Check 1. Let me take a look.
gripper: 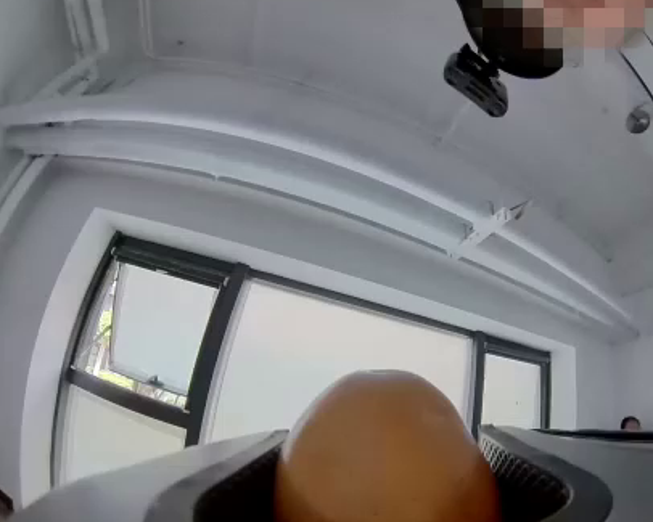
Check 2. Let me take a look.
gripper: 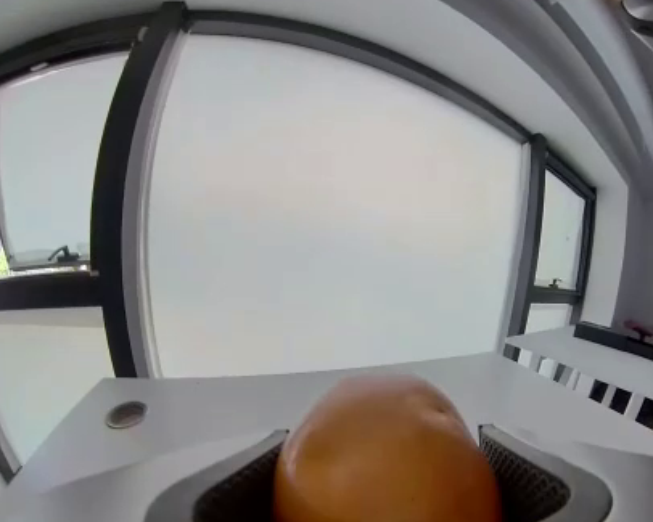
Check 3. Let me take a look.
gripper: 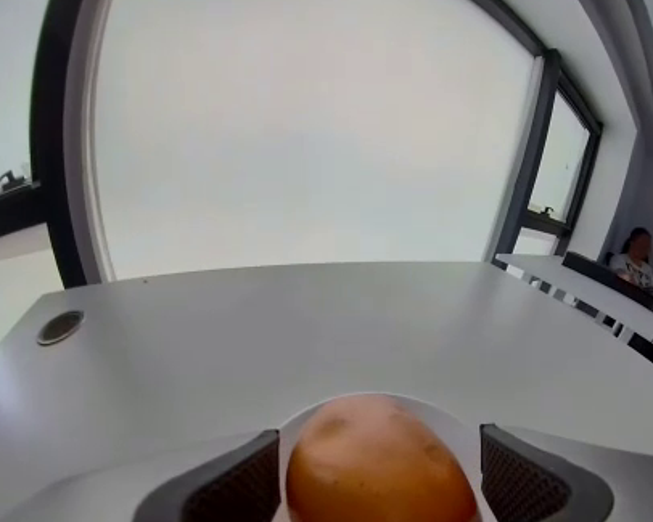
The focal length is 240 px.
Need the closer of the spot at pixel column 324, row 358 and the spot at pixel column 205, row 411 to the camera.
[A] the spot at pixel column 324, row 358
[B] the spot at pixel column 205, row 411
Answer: [B] the spot at pixel column 205, row 411
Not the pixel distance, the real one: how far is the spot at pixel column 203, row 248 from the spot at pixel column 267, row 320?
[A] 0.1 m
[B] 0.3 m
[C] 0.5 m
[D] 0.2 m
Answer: [C] 0.5 m
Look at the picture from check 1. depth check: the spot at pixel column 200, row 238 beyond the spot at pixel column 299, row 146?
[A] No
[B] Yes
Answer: [B] Yes
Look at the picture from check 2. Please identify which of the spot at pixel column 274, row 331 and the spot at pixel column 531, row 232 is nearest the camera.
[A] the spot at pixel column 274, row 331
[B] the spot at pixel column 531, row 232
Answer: [A] the spot at pixel column 274, row 331
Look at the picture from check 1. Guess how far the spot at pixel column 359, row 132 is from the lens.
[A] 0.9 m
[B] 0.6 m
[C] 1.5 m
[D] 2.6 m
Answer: [C] 1.5 m
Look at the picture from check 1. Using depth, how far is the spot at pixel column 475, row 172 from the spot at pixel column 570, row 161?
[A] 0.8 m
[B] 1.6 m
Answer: [A] 0.8 m
